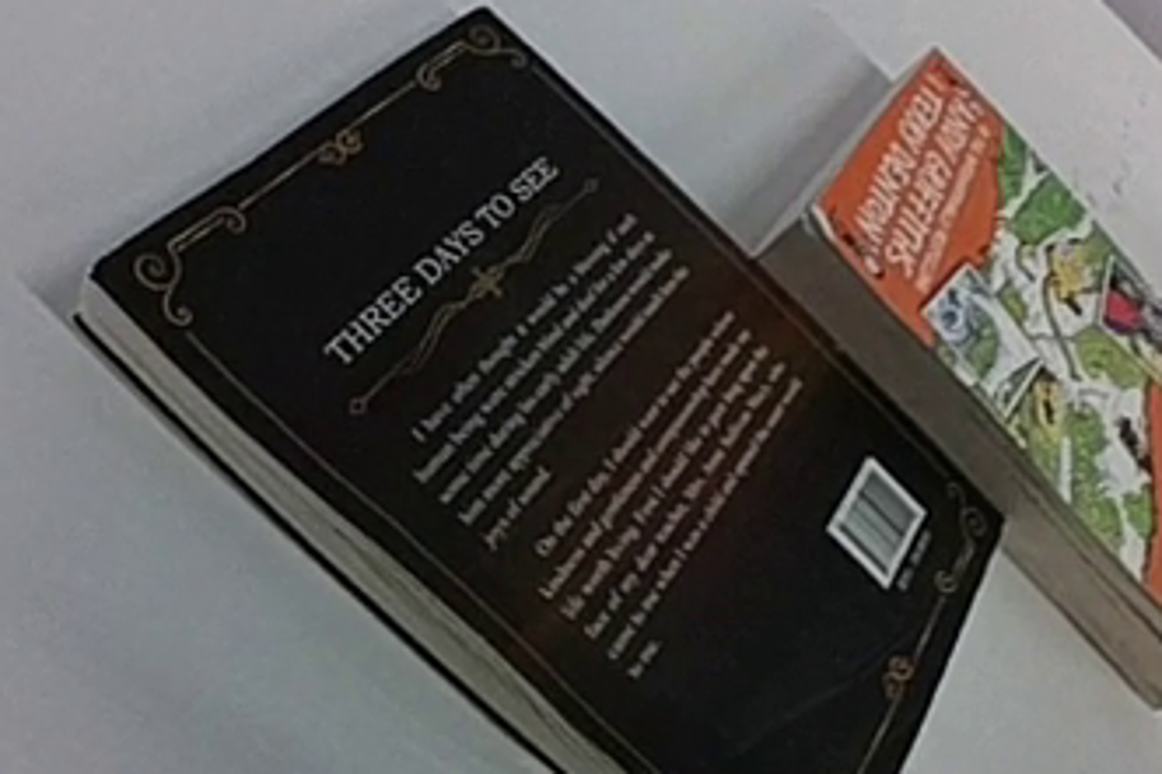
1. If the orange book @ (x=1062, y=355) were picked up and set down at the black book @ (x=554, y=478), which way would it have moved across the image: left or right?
Left
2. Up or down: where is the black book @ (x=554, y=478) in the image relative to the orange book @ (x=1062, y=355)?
Down
